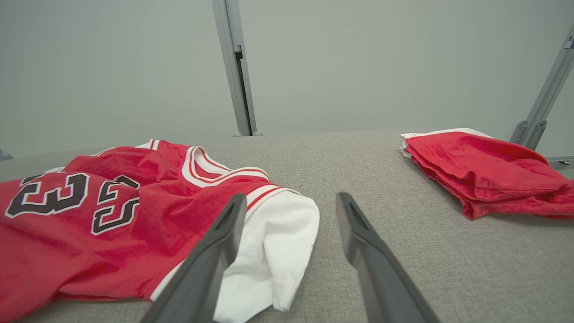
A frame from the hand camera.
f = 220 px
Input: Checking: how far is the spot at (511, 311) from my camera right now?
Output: 15.2 cm
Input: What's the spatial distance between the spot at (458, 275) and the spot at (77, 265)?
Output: 30.9 cm
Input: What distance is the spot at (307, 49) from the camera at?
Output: 65.7 cm
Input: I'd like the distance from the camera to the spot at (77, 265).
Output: 17.5 cm
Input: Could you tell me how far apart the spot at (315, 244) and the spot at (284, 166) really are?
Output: 14.4 cm
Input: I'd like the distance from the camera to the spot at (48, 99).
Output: 74.7 cm
